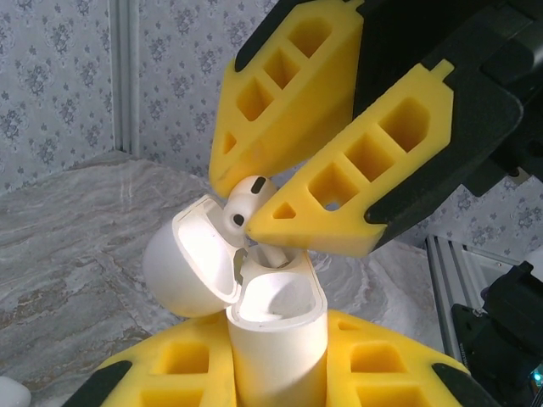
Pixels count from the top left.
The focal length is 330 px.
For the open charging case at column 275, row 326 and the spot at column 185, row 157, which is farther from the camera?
the spot at column 185, row 157

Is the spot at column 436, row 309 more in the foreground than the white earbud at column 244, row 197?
nope

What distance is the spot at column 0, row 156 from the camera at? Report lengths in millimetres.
~540 millimetres

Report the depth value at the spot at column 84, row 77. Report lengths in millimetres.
~653 millimetres

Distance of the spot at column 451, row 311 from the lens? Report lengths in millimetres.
~499 millimetres

